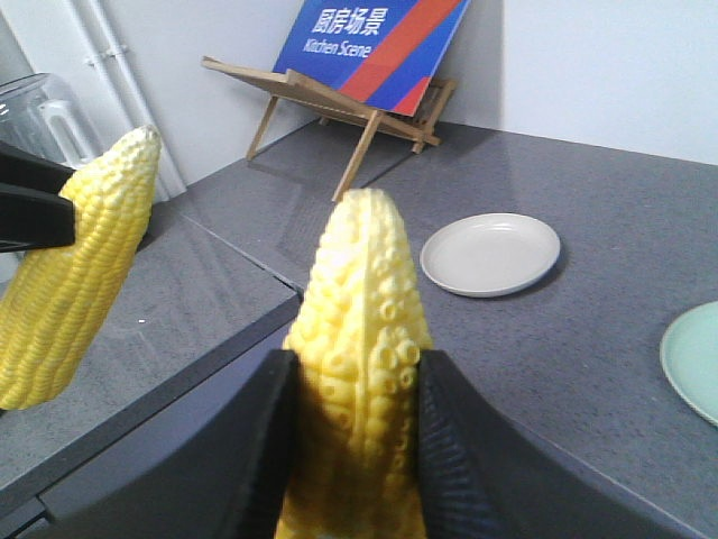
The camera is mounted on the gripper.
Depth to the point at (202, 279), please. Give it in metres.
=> 1.008m
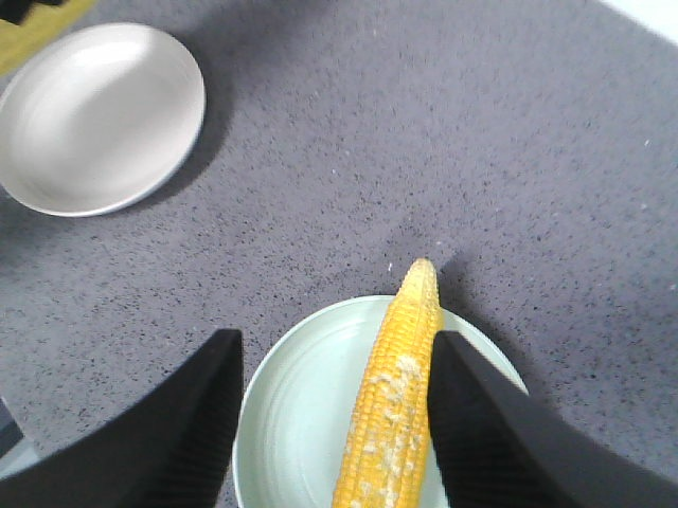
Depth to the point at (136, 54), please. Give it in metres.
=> 0.493m
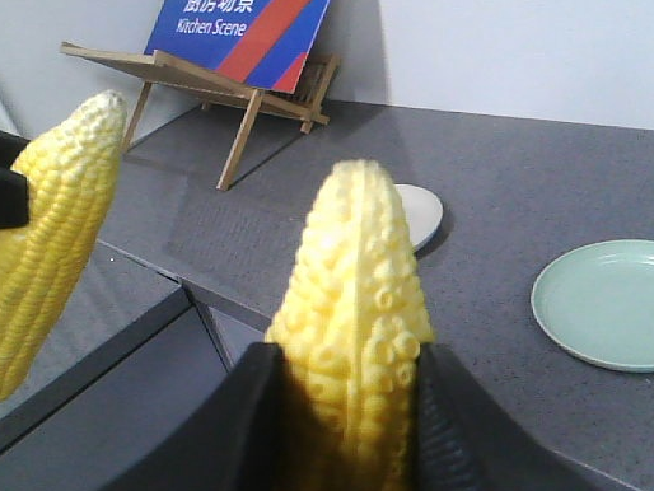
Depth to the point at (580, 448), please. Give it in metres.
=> 0.567m
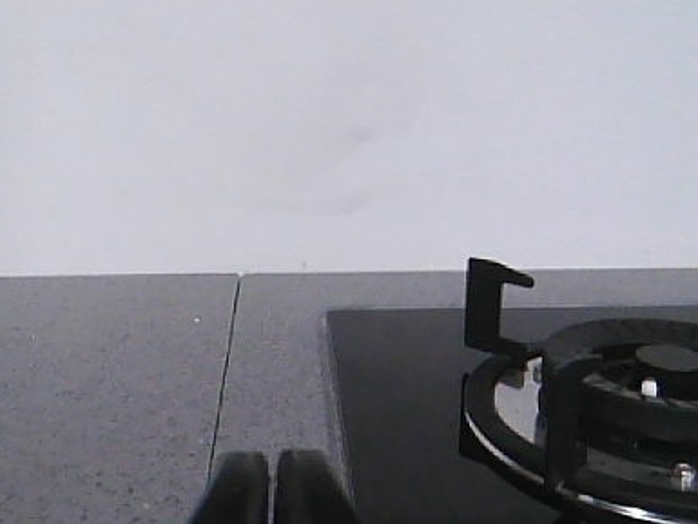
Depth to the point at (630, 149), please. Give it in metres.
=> 0.671m
